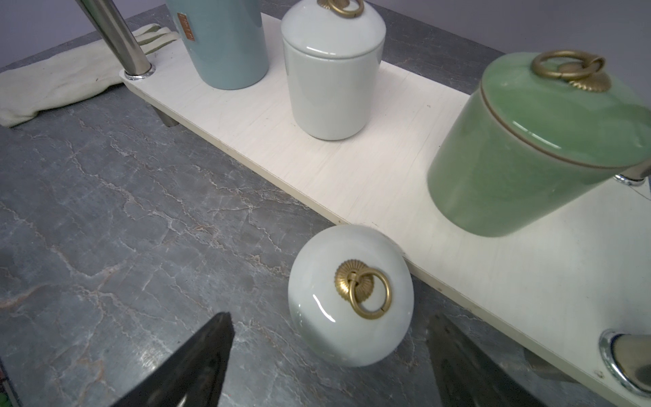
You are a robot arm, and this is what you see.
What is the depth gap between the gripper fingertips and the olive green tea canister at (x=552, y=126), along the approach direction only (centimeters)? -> 4.4 centimeters.
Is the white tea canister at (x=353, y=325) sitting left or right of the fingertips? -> Right.
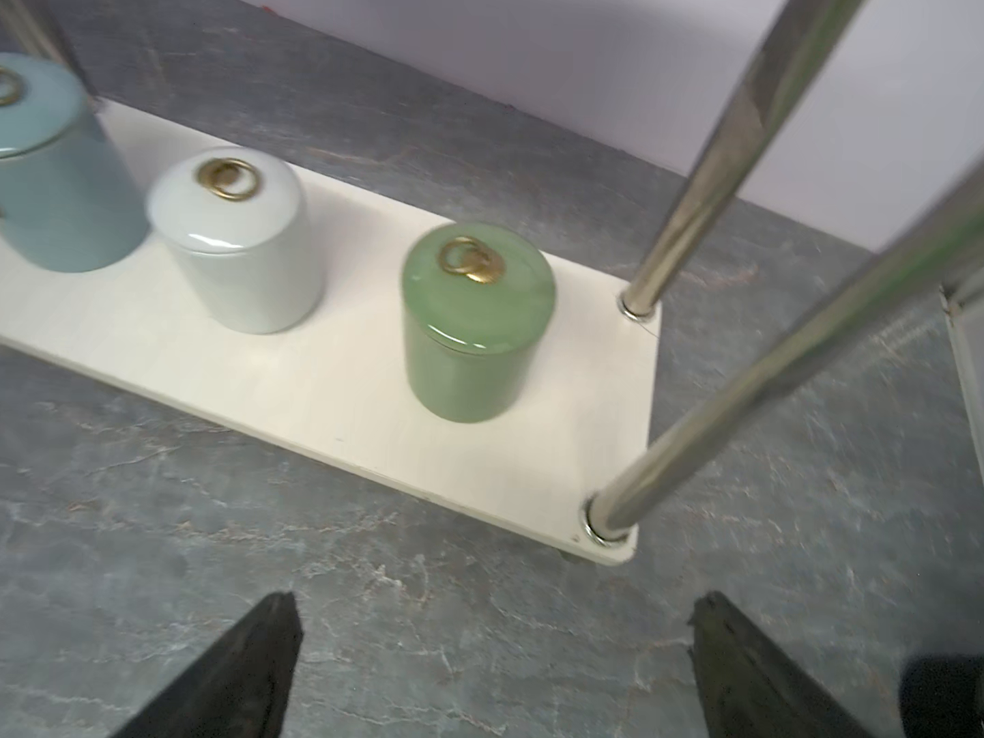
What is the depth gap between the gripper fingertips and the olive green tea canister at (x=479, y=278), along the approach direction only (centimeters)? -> 15.4 centimeters.
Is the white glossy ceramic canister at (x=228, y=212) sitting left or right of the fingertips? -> Left.
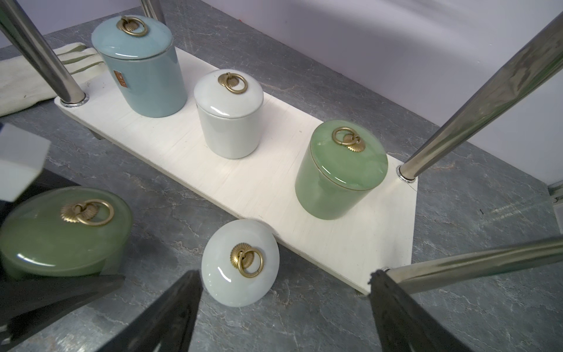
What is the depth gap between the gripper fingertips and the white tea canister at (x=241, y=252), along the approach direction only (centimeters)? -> 7.1 centimeters.
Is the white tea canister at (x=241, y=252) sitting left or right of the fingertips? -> Left.
